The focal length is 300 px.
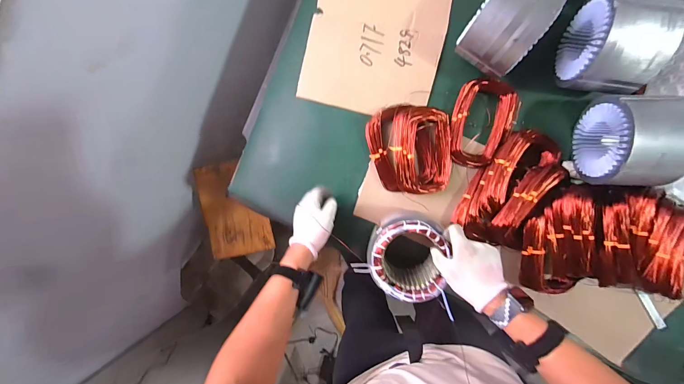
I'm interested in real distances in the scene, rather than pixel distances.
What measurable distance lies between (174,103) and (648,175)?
113.3 centimetres

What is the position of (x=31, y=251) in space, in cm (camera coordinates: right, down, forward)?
(-72.6, 13.9, 71.3)

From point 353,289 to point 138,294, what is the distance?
788 mm

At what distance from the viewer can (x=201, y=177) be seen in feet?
3.466

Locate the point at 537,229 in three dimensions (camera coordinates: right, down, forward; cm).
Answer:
(39.1, 7.5, 60.8)

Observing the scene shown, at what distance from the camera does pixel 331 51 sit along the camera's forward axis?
672mm

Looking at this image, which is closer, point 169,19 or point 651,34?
point 651,34

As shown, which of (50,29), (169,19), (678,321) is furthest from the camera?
(169,19)

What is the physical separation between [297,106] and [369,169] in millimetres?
218

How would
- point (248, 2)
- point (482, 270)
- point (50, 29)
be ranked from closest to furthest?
1. point (482, 270)
2. point (50, 29)
3. point (248, 2)

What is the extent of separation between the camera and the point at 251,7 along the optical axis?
1.023 metres

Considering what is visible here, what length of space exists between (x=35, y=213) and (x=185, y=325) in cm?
81.4

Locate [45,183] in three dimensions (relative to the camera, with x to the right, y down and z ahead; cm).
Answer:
(-65.9, -2.0, 67.6)

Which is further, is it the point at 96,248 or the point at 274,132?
the point at 96,248

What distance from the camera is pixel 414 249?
796 millimetres

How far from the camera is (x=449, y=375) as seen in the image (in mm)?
398

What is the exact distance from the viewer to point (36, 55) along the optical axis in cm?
54.8

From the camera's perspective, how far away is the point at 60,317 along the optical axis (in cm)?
85.5

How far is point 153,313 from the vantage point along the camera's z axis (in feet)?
3.833

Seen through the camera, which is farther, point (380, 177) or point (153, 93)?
point (153, 93)

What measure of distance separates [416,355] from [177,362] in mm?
1077

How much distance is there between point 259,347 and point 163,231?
86.1 cm

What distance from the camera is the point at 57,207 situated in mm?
731
